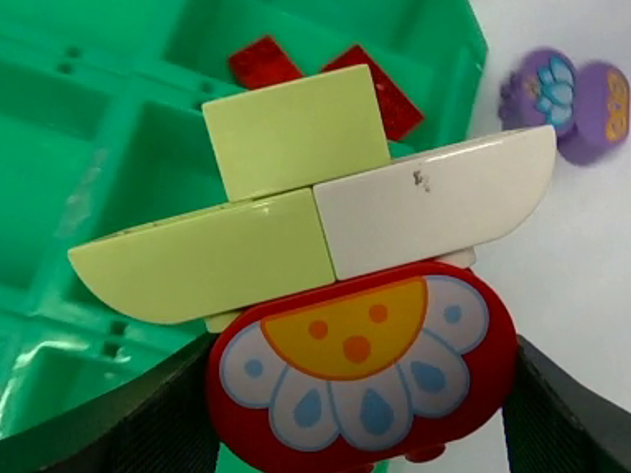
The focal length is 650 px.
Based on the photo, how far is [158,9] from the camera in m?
0.33

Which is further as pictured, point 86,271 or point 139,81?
point 139,81

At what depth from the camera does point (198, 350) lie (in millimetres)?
132

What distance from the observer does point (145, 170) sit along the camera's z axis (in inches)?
13.99

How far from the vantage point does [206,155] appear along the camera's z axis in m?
0.36

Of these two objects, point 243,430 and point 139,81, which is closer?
point 243,430

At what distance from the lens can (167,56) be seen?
33.4 centimetres

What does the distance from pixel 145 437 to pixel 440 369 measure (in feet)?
0.18

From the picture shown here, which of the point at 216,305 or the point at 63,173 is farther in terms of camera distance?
the point at 63,173

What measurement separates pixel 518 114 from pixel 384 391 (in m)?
0.32

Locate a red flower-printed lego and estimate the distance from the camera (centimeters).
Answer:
[358,369], 12.5 centimeters

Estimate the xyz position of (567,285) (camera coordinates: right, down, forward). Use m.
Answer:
(0.163, 0.032, 0.402)

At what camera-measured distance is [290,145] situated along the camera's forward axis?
120mm

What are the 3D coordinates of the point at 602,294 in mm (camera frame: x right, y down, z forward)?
(188, 38, 403)

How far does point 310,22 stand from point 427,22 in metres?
0.08

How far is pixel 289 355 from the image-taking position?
0.12 m

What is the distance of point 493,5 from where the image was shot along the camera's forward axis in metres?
0.45

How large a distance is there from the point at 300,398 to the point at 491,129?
34.1cm
